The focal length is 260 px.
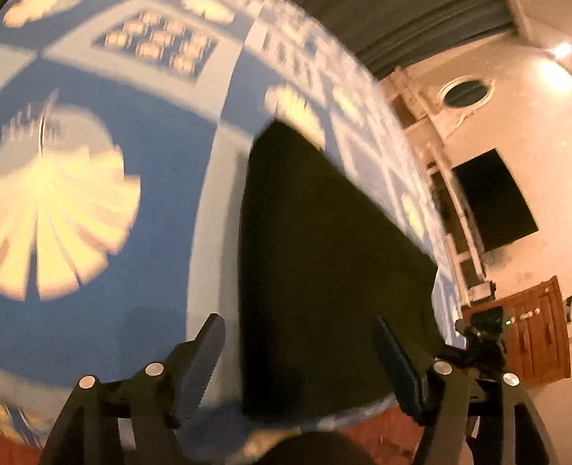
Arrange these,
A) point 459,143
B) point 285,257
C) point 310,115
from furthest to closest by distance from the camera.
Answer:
1. point 459,143
2. point 310,115
3. point 285,257

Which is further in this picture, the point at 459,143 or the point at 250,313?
the point at 459,143

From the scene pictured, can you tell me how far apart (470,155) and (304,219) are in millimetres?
2593

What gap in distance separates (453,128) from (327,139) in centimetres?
261.6

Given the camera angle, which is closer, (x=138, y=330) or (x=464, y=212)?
(x=138, y=330)

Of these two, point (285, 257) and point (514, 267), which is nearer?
point (285, 257)

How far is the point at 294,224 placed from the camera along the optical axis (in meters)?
0.193

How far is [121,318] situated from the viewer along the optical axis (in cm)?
11.7

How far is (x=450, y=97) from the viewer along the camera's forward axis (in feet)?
7.511

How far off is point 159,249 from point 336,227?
14.4 cm

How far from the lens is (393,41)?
7.406 feet

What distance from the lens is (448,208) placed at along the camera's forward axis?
1.801 m

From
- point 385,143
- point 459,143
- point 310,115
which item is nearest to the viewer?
point 310,115

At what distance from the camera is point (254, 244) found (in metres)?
0.181

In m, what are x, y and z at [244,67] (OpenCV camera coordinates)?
(-0.066, -0.252, 0.327)

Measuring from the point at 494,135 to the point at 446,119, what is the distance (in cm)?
59.3

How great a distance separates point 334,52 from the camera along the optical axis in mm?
949

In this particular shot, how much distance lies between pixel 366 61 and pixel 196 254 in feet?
11.050

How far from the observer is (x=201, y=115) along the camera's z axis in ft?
0.744

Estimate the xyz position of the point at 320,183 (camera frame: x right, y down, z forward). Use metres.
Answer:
(0.031, -0.044, 0.224)

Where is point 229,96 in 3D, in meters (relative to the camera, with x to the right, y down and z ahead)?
(-0.069, -0.163, 0.270)

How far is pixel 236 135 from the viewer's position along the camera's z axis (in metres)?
0.251

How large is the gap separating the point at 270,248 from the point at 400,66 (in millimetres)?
3520
